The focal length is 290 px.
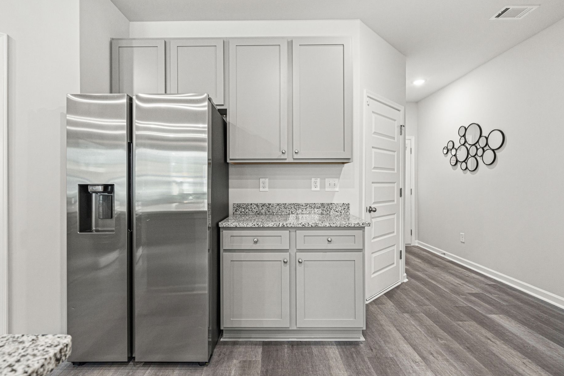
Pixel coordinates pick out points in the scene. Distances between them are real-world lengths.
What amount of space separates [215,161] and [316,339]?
1552mm

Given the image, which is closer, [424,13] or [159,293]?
[159,293]

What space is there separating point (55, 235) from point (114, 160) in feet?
2.45

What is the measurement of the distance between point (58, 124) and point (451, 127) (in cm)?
494

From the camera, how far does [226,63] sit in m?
2.49

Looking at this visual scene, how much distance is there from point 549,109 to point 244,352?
369 cm

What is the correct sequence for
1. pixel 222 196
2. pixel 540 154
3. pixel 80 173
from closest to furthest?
pixel 80 173
pixel 222 196
pixel 540 154

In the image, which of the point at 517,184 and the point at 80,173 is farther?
the point at 517,184

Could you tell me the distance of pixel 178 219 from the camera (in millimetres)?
1891

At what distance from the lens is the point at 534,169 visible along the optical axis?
315cm

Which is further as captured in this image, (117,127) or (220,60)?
(220,60)

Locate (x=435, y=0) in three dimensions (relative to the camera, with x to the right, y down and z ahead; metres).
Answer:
(1.34, -1.65, 2.56)

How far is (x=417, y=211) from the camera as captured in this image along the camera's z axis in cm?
541

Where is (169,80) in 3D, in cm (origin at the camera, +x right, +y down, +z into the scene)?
(-98, -94, 249)

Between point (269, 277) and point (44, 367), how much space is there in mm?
1770

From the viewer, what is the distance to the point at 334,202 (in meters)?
2.83

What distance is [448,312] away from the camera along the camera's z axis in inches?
107

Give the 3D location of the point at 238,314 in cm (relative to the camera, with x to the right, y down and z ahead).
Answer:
(-32, 94, 217)

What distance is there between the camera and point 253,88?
2482 millimetres

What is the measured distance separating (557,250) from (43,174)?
454 centimetres

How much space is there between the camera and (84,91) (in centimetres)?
211

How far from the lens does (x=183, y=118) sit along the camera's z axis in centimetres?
188

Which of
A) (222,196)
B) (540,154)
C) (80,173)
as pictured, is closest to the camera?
(80,173)
